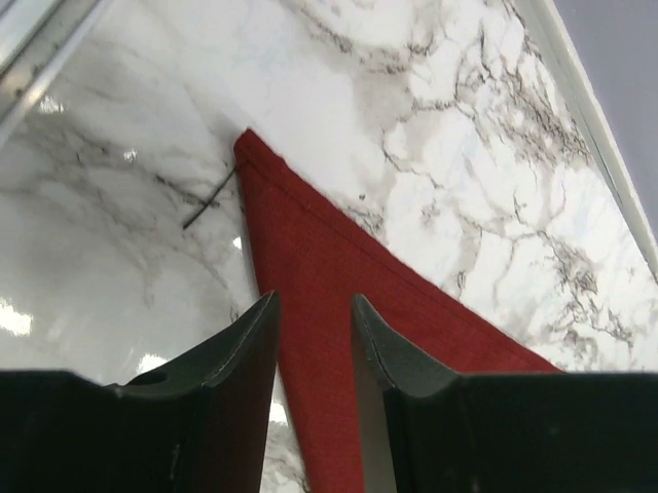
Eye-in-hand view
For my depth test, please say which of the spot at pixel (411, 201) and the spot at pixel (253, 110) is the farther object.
the spot at pixel (411, 201)
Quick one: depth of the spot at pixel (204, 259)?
approx. 190 millimetres
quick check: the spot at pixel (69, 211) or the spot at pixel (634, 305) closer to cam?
the spot at pixel (69, 211)
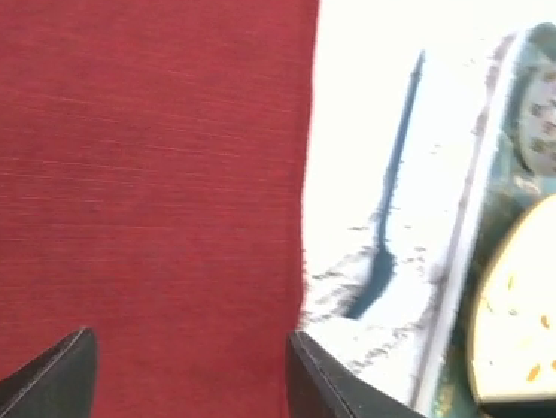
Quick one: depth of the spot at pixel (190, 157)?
approx. 279 millimetres
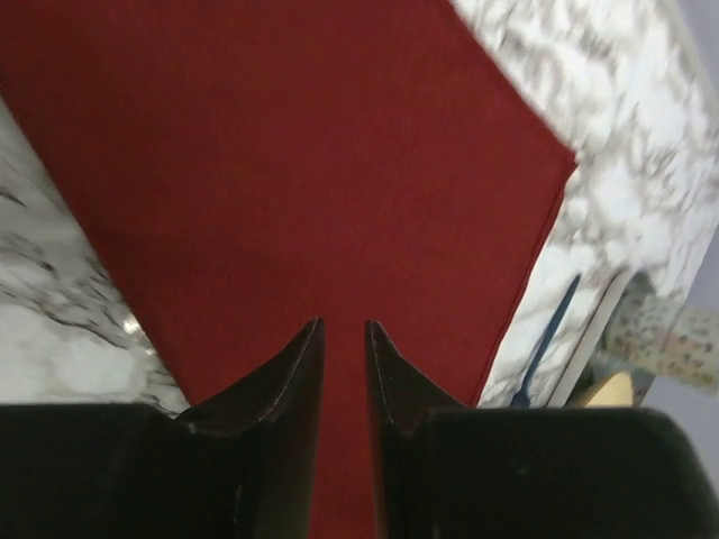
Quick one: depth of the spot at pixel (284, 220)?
approx. 214 millimetres
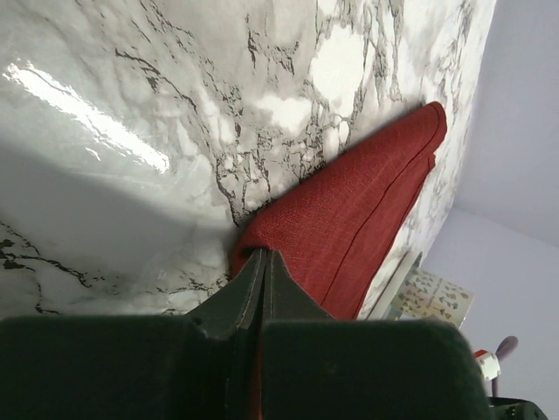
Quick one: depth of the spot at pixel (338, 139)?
approx. 200 millimetres
